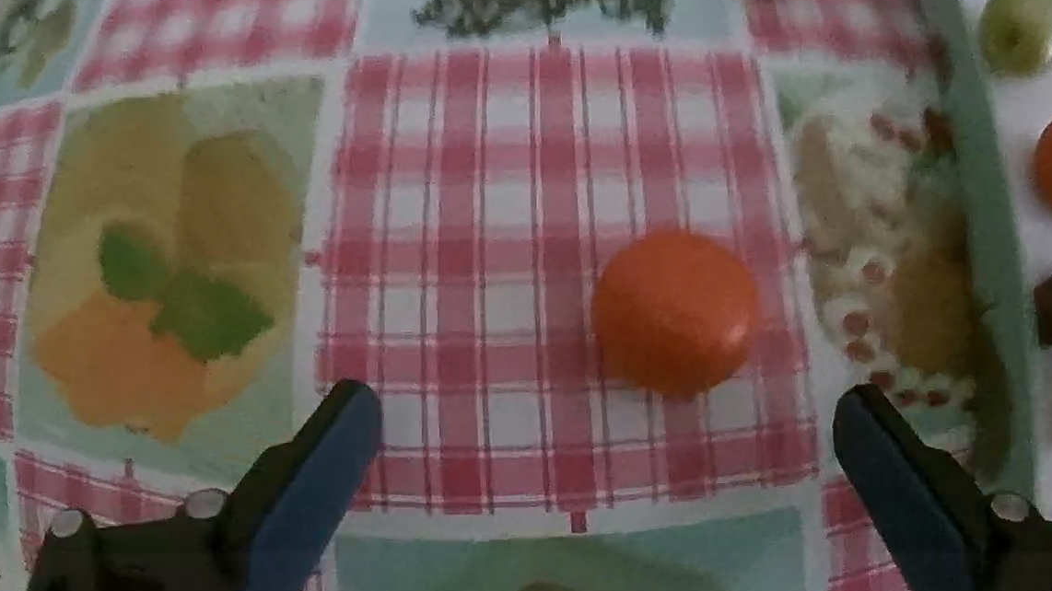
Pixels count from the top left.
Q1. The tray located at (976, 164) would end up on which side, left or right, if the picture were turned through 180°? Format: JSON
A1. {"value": "left"}

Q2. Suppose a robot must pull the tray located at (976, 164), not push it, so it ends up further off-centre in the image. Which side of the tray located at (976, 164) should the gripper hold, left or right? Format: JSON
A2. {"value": "right"}

